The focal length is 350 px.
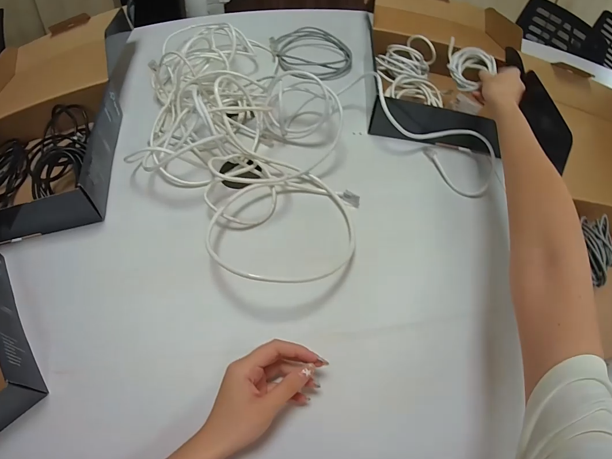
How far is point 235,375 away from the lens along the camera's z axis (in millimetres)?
281

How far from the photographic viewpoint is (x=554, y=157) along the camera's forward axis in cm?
51.2

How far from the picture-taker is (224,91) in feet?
1.800

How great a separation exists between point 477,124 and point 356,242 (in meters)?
0.317

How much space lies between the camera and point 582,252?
0.232 meters

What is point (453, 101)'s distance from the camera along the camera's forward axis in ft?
1.811

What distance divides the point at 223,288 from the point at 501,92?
427 mm

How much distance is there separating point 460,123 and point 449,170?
0.099 meters

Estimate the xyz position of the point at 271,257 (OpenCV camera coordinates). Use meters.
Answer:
(-0.039, 0.031, 0.401)

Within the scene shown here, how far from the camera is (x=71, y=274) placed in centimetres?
36.0

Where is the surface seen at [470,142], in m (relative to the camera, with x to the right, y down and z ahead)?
(0.275, -0.148, 0.534)

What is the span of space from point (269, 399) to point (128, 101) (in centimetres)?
57.3

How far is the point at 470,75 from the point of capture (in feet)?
1.644

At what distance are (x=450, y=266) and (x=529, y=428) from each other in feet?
0.796

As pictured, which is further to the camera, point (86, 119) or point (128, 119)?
point (128, 119)

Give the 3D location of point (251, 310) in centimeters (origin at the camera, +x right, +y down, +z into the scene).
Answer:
(-5.9, 8.6, 36.8)

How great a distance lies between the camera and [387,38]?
23.14 inches

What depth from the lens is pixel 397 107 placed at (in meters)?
0.535

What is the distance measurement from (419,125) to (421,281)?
0.266 metres
